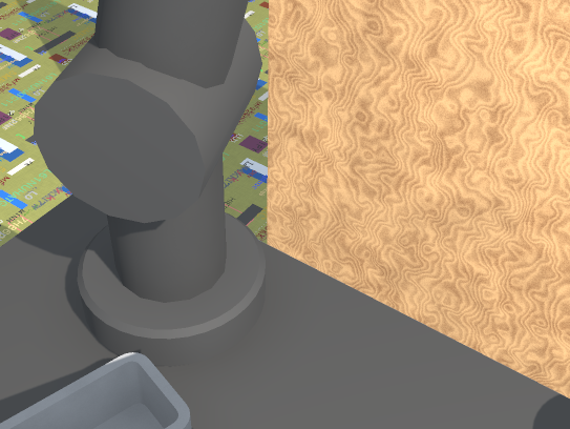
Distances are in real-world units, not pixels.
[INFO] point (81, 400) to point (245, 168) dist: 1.20 metres
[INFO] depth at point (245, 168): 1.66 metres
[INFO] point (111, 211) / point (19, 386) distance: 0.14 metres
